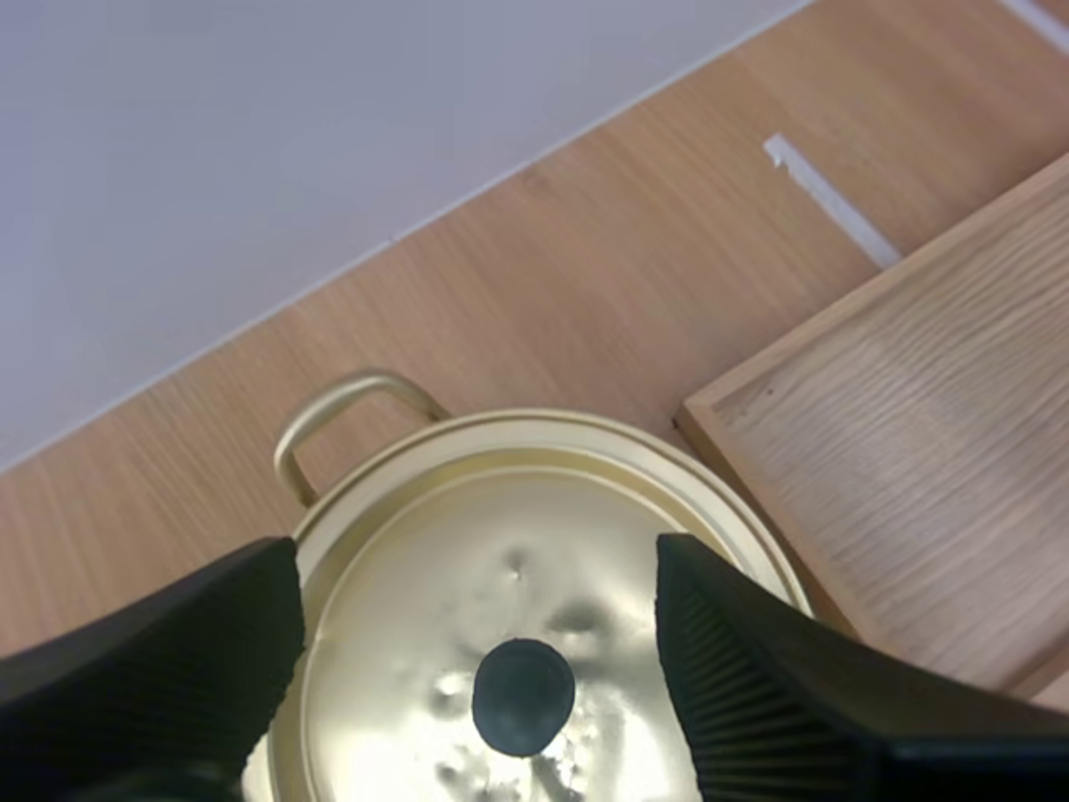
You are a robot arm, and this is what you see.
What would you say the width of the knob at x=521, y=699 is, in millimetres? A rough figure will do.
around 26 mm

